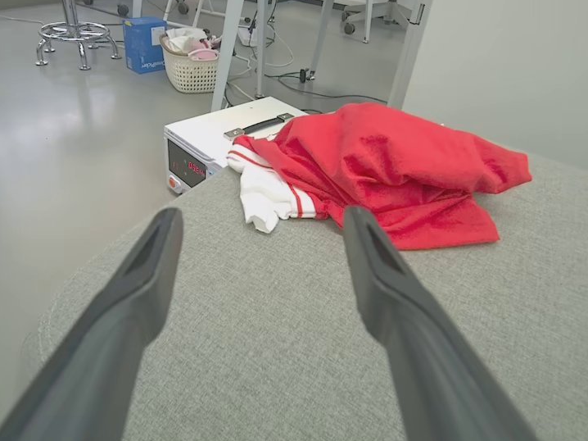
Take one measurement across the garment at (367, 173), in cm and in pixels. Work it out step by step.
Physical size: about 24.9 cm
Edges: (228, 155), (502, 191)
Size in pixels = sqrt((502 - 228)^2 + (191 - 155)^2) = 276 px
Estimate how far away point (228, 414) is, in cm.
21.4
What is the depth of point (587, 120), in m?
0.594
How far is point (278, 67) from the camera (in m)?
1.818
